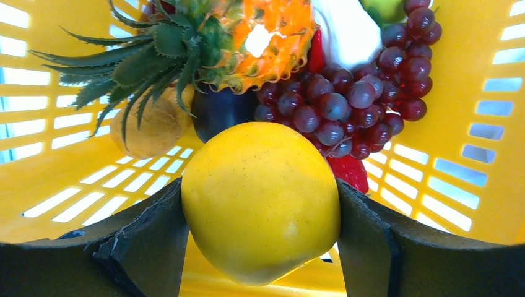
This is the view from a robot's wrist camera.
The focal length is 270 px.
Prompt: Farther one, the basket or the lemon?
Response: the basket

Prompt: What's the grasp width for the lemon?
Response: approximately 2.7 in

